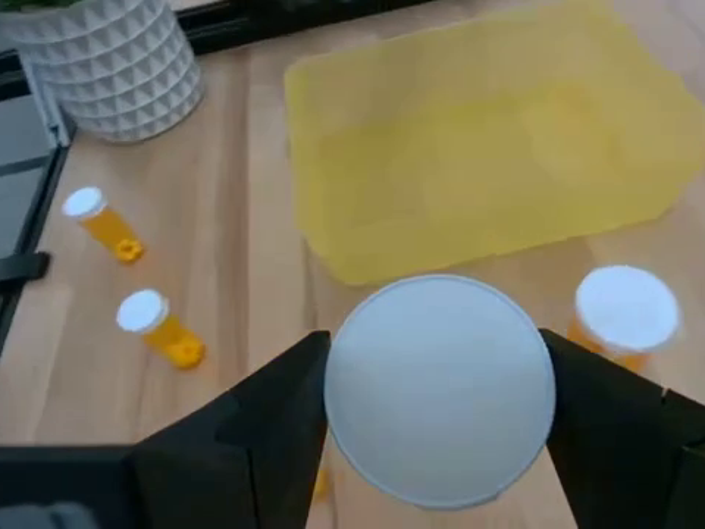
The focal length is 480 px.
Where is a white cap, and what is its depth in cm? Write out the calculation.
Location: (624, 301)
Endpoints: (576, 310), (679, 310)
Size in pixels = 679 - 576 = 103 px
Physical size ≈ 4.5 cm
Depth = focal length · physical size / size in pixels = 480 · 4.5 / 103 = 21.0 cm
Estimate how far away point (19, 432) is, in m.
0.30
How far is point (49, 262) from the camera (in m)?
0.38
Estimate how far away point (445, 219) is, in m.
0.27
